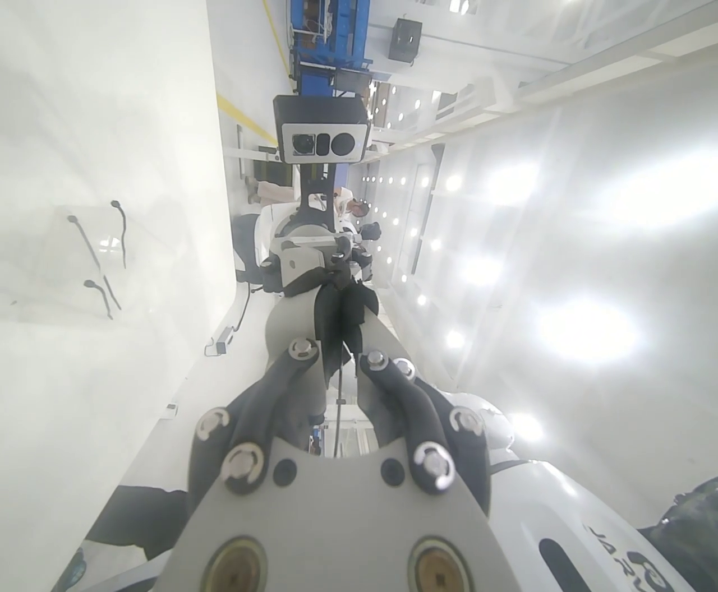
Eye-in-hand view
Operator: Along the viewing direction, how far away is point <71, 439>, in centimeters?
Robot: 21.8 cm
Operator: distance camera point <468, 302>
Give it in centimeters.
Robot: 506.4 cm
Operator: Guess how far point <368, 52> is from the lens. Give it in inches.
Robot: 189.5 in
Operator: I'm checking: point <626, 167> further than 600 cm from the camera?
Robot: no
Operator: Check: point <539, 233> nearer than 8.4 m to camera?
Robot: yes
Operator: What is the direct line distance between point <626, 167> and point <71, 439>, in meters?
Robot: 5.123 m
